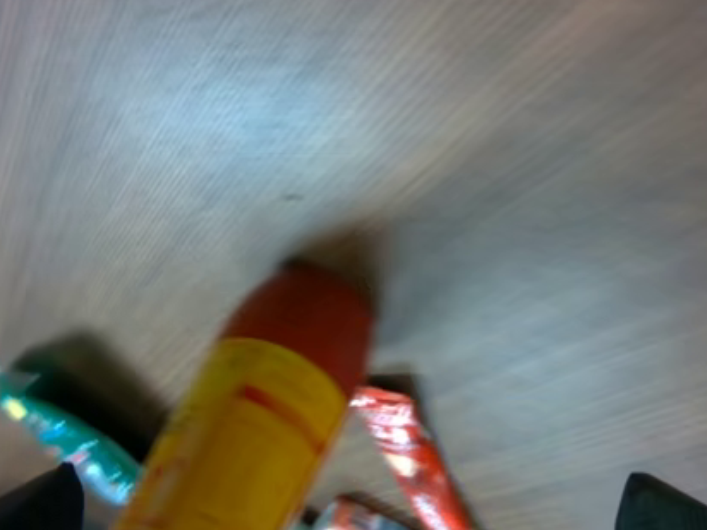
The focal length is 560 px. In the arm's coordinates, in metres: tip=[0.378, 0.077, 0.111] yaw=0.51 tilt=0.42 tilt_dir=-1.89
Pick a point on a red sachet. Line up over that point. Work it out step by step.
Red sachet: pixel (386, 409)
Going straight down, the gripper lands at: (472, 164)
Offset right in the picture ≈ -0.021 m
Offset up in the picture ≈ -0.132 m
Picture right, in the arm's axes = (cos(yaw), sin(yaw)) = (cos(0.51), sin(0.51)) = (0.873, 0.488)
Picture up, in the arm's axes = (-sin(yaw), cos(yaw)) = (-0.488, 0.873)
Move = offset right × picture right + offset up × picture up = -0.021 × (0.873, 0.488) + (-0.132) × (-0.488, 0.873) = (0.046, -0.125) m
Target = tip + move = (0.378, 0.077) + (0.046, -0.125) = (0.424, -0.048) m
Length of the move = √(0.046² + (-0.125)²) = 0.133 m
Lined up already (within 0.02 m)? 0.133 ≥ 0.02, so no
